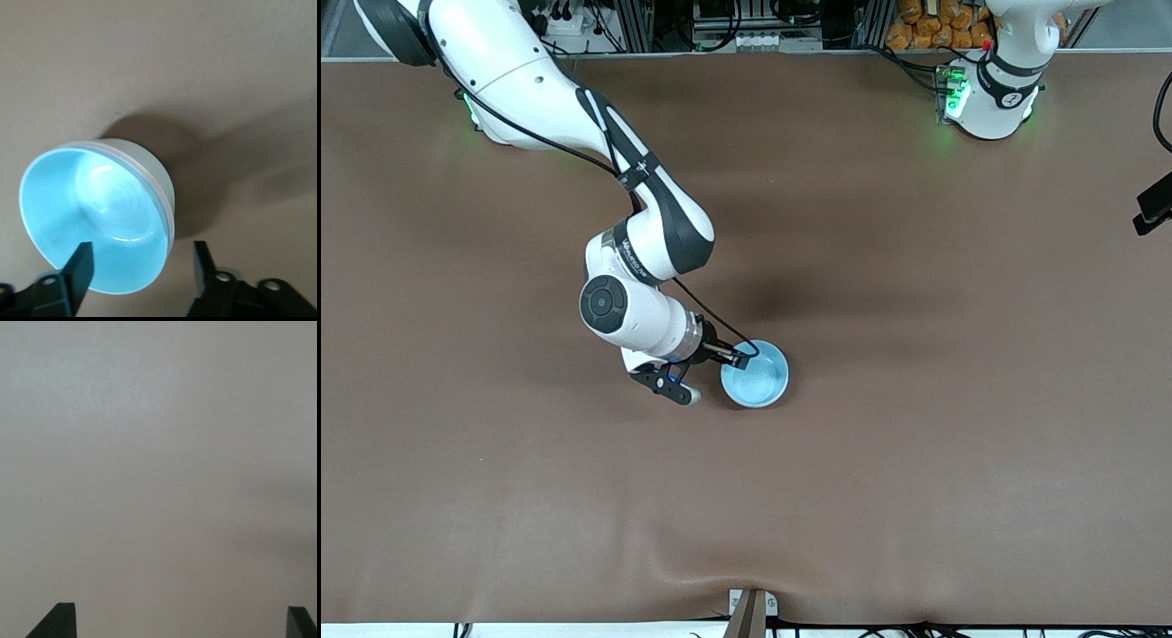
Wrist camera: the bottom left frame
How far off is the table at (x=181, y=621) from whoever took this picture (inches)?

~25.6 inches.

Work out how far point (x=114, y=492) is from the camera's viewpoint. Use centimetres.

~63.6 centimetres.

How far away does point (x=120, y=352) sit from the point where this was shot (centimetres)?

~60.5 centimetres.

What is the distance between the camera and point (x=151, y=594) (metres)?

~0.651 metres.

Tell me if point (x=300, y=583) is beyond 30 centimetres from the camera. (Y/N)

Y.

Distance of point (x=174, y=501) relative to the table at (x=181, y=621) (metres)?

~0.226 metres.

